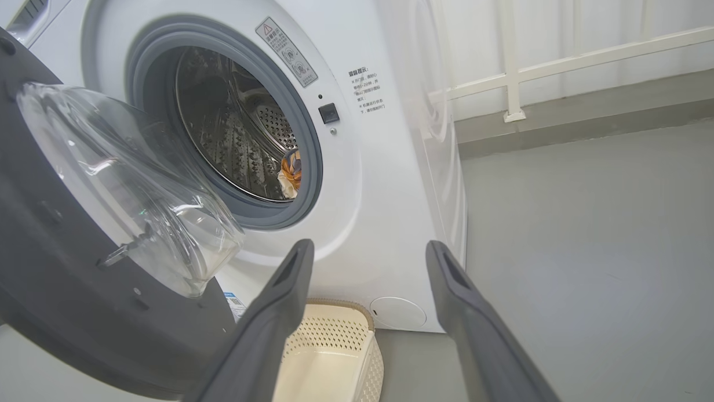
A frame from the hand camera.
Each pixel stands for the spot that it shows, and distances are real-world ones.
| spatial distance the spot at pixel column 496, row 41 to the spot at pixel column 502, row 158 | 16 in |
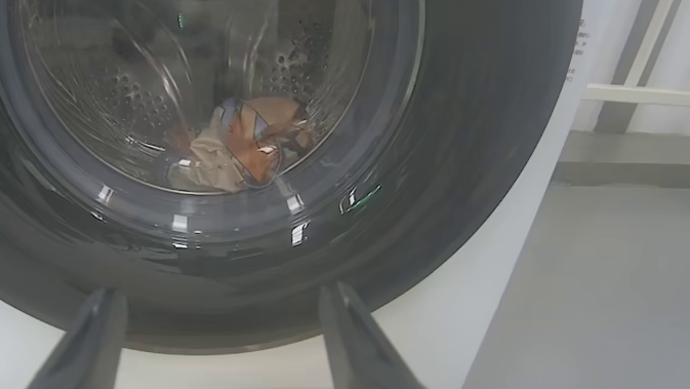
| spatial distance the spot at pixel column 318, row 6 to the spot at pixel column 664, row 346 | 34 in |
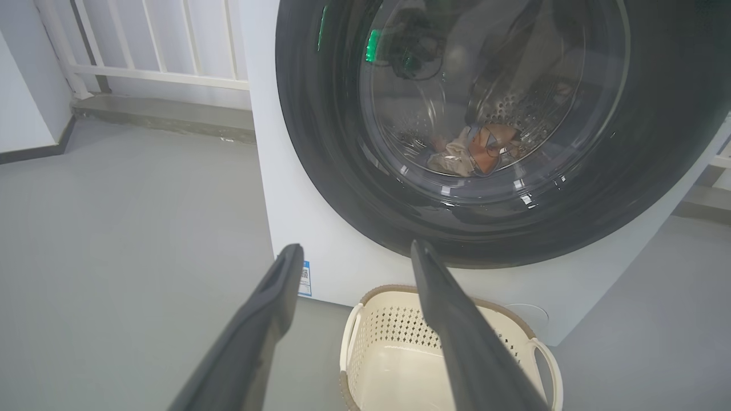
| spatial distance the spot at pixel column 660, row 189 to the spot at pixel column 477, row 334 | 16 in |
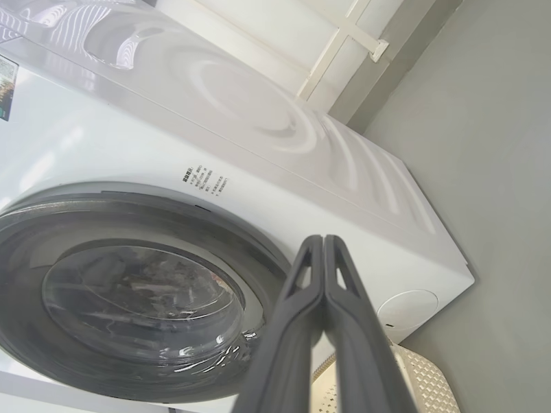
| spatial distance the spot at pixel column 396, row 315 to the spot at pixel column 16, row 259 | 22 in |
